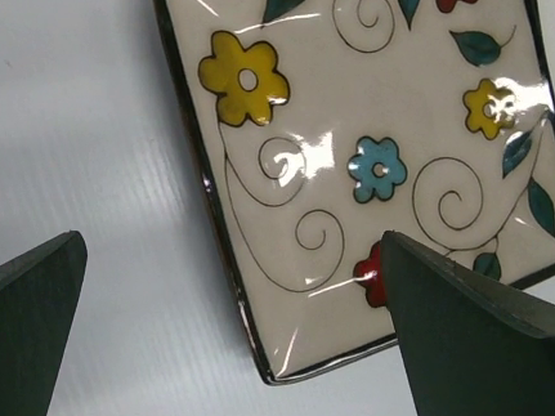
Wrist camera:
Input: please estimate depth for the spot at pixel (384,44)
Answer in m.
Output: 0.274 m
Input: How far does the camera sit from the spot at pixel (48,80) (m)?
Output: 0.237 m
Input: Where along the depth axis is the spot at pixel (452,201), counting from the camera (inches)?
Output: 11.5 in
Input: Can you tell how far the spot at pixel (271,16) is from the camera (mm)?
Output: 249 mm
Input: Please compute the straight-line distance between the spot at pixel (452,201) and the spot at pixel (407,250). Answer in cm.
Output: 17.5 cm
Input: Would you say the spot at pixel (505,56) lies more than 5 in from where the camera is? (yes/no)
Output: yes
